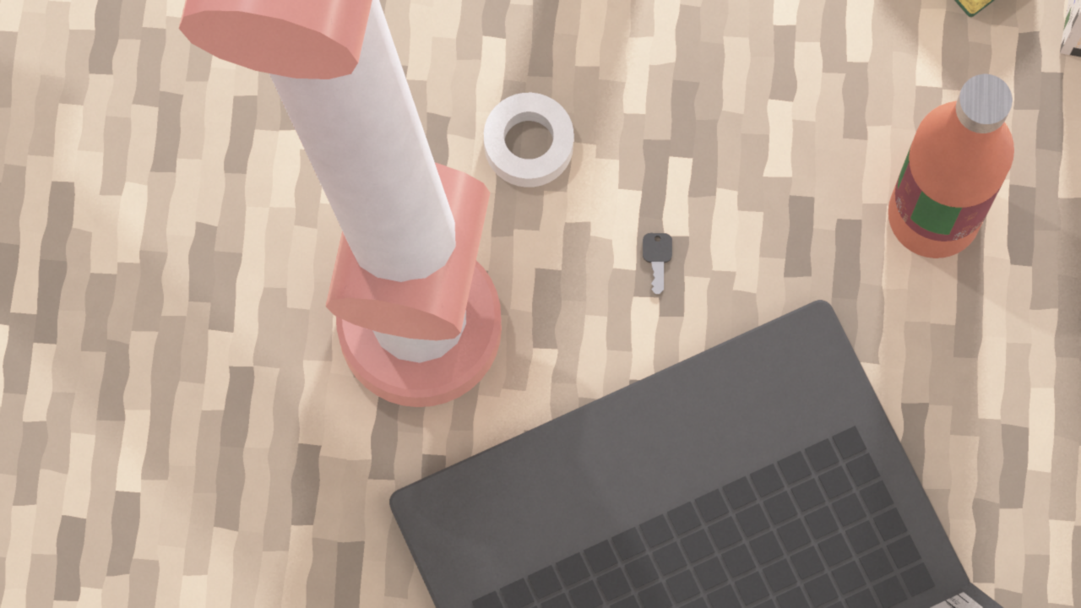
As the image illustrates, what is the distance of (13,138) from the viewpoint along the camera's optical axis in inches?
77.73

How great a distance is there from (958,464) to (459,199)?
0.393 metres

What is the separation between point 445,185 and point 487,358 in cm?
20.0

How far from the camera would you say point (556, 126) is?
1.957 meters

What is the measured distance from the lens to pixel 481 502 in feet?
6.243

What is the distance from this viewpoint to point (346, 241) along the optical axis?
5.712ft

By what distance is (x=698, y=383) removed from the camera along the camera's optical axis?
192.2 centimetres

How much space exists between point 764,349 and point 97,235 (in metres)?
0.431

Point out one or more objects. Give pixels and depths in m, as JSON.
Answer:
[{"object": "key", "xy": [657, 257], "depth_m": 1.952}, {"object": "bottle", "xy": [953, 170], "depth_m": 1.803}]

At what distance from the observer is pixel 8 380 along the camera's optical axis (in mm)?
1934

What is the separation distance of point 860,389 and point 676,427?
0.387 feet

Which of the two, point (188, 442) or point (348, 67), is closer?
point (348, 67)

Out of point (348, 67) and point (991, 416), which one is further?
point (991, 416)

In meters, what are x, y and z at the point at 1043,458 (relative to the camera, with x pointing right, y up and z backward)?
(0.315, -0.097, -1.923)

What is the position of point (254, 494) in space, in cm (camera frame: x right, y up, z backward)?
(-17.9, -11.9, -191.6)

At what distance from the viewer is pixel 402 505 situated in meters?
1.902

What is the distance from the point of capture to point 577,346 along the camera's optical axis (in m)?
1.940
